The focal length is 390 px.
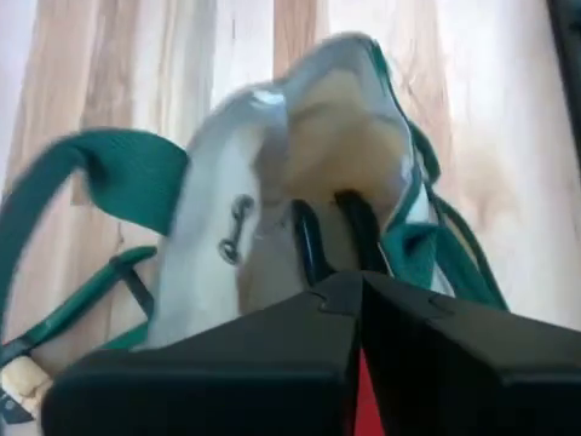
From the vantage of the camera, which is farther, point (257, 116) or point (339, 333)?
point (257, 116)

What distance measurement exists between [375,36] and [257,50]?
92 mm

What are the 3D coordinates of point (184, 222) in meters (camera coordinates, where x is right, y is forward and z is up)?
(-0.033, 0.126, -0.001)

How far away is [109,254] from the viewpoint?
0.849 feet

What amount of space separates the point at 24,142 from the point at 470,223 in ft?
1.009

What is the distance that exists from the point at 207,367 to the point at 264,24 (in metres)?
0.310

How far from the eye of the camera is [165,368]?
0.118 feet

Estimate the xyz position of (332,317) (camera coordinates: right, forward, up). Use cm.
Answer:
(0.6, 6.0, -1.5)

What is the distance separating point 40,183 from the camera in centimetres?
12.2

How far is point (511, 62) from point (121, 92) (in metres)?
0.292

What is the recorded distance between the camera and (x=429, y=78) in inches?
11.36

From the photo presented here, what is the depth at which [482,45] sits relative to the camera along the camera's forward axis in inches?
11.63

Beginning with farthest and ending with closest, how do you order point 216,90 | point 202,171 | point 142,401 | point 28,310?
1. point 216,90
2. point 28,310
3. point 202,171
4. point 142,401

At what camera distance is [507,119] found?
0.279 m

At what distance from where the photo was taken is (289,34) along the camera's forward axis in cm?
29.9

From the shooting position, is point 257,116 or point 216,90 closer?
point 257,116

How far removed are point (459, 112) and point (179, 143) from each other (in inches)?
7.97

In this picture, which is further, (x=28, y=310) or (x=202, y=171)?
(x=28, y=310)

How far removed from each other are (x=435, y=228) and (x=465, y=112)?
0.192 meters

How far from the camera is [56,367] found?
0.241 metres

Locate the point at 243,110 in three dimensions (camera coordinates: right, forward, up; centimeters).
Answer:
(-1.4, 12.4, 3.3)

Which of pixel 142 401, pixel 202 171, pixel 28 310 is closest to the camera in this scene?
pixel 142 401

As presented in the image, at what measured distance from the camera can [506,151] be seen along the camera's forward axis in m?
0.273
